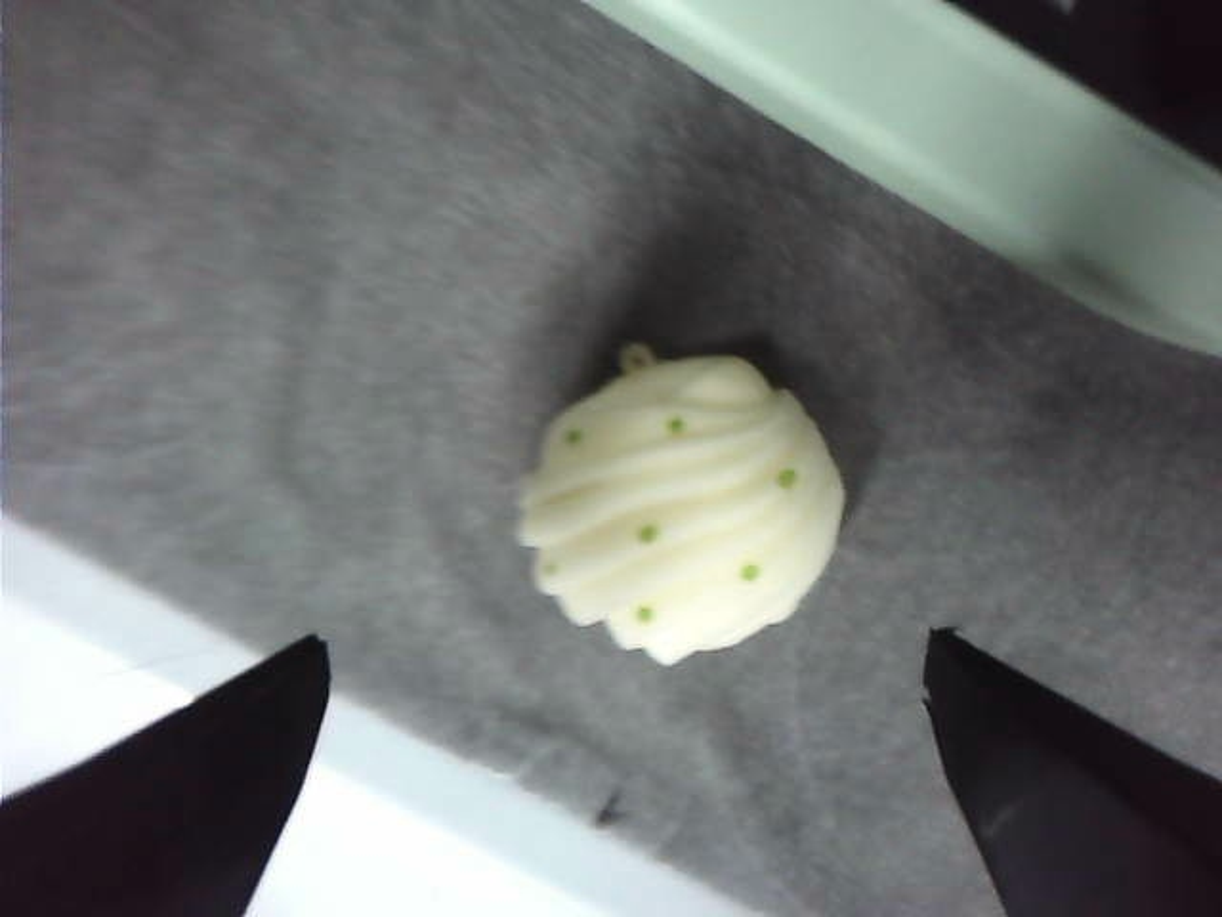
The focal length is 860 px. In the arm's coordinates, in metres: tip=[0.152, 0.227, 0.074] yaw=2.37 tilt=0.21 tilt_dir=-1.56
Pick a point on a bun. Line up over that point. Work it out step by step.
Bun: at (678, 505)
Spot straight below the gripper: (653, 597)
Error right in the image ≈ 0.004 m
Error up in the image ≈ 0.016 m
Image right, in the arm's axes = (cos(yaw), sin(yaw)) = (cos(2.37), sin(2.37)) = (-0.717, 0.697)
Image up, in the arm's axes = (-sin(yaw), cos(yaw)) = (-0.697, -0.717)
Move = error right × image right + error up × image up = 0.004 × (-0.717, 0.697) + 0.016 × (-0.697, -0.717) = (-0.014, -0.009) m
Goal = tip + move = (0.152, 0.227) + (-0.014, -0.009) = (0.138, 0.218) m
Length of the move = √((-0.014)² + (-0.009)²) = 0.017 m
Lined up before moving (within 0.02 m)? 0.017 < 0.02, so yes
